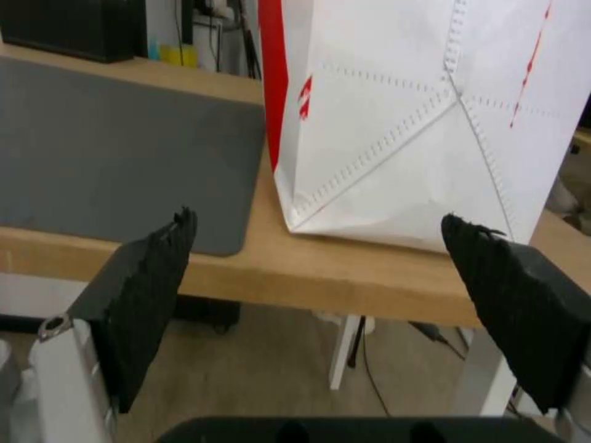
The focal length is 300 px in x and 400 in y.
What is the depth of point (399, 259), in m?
0.225
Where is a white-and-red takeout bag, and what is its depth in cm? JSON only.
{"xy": [415, 111], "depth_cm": 20.0}
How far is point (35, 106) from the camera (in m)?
0.349
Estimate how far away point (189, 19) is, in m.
1.247
